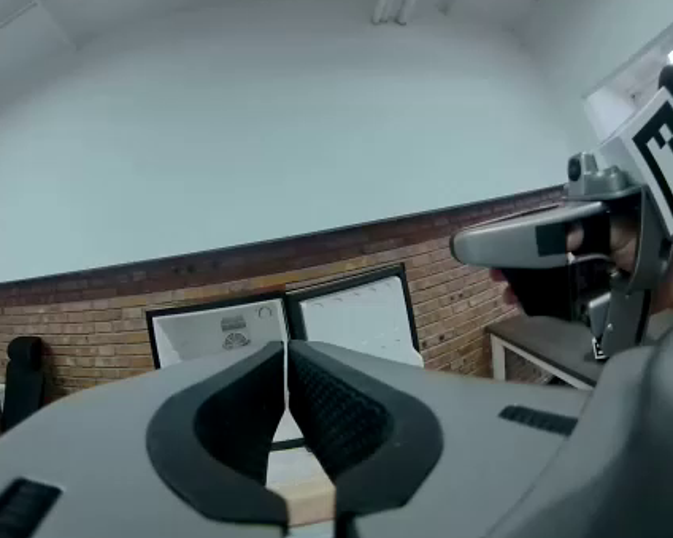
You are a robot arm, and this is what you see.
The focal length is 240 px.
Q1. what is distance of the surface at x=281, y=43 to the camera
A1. 95.8 cm.

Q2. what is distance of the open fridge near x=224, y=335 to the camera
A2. 79.6 cm.

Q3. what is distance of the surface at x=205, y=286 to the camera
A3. 98.3 cm.

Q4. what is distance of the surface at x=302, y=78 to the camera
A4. 98.0 cm.

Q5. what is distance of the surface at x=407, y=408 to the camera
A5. 6.6 cm.

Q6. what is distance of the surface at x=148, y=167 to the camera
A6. 79.2 cm.

